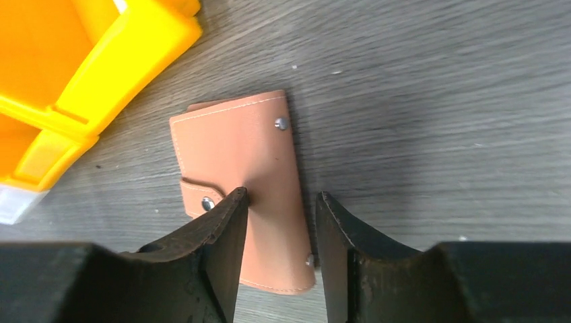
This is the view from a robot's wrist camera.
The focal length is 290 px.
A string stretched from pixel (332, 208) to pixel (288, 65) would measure 0.075 m.
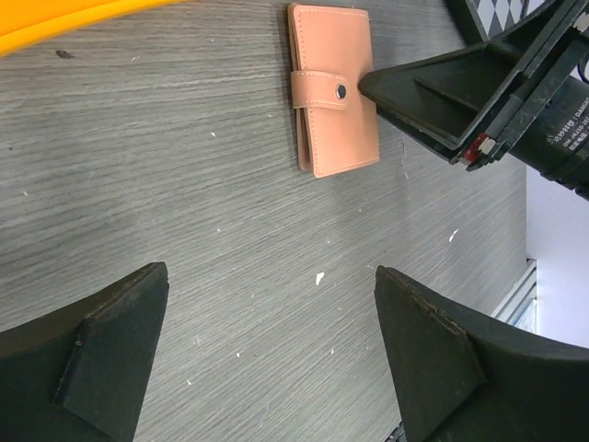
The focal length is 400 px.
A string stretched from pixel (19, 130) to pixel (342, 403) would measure 0.291 m.
